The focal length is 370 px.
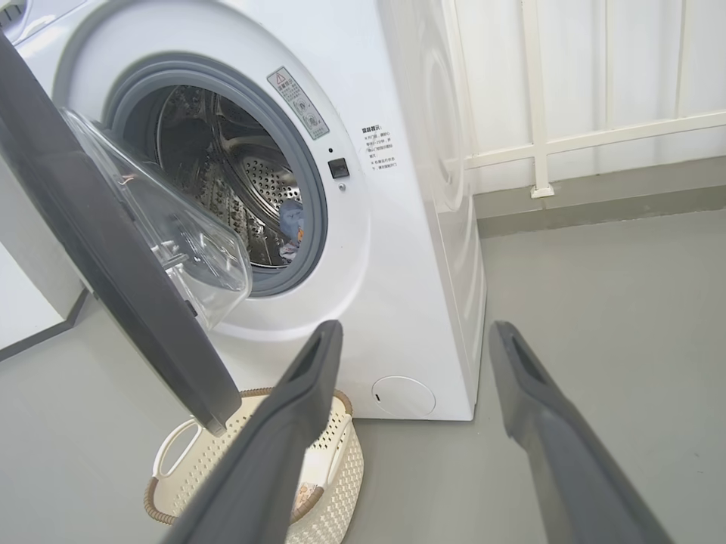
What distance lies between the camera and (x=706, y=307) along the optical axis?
2.059ft

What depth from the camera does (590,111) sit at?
97.7cm

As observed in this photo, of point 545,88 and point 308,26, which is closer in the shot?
point 308,26

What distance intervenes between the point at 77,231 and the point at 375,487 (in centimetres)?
51.6

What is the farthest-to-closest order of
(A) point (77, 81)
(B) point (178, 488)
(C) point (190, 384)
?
1. (B) point (178, 488)
2. (A) point (77, 81)
3. (C) point (190, 384)

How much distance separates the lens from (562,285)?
828 mm

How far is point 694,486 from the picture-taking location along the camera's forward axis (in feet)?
1.333

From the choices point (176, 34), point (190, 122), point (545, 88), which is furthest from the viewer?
point (545, 88)

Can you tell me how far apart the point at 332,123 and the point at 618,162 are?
1.063 metres

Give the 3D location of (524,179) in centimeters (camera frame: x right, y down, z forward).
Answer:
(50.7, -29.3, 111.9)

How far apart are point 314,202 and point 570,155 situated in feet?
3.229

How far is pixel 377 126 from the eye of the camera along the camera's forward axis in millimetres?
376

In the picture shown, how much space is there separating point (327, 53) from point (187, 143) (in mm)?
441

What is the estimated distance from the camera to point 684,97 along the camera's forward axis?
88.6cm

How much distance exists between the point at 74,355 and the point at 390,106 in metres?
1.403

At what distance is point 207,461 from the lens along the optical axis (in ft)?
2.003

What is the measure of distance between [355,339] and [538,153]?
2.750 feet

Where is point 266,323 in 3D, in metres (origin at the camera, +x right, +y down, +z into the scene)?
(-0.153, 0.083, 0.614)

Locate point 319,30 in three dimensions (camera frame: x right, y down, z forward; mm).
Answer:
(-41, -226, 347)

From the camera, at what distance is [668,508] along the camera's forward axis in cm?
39.7

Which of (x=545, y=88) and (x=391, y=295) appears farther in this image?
(x=545, y=88)

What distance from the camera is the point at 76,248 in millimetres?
226

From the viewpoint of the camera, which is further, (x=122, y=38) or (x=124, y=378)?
(x=124, y=378)
